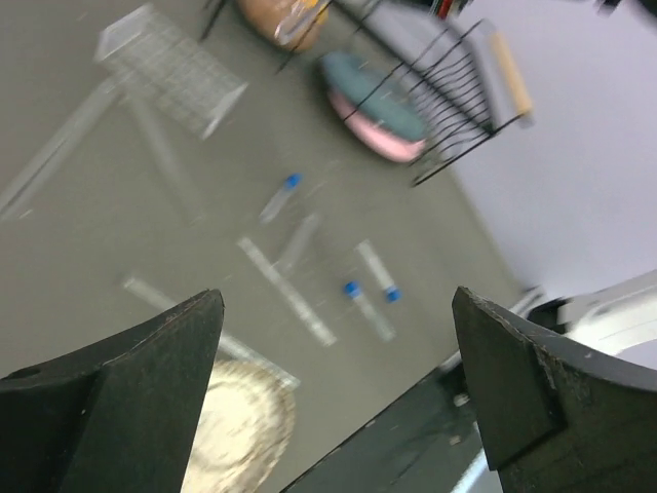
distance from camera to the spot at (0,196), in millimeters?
304 millimeters.
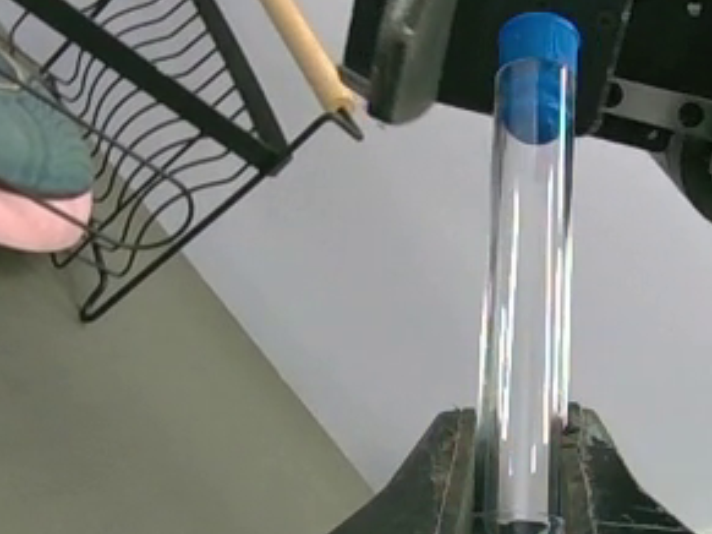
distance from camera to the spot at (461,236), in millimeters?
753 millimeters.
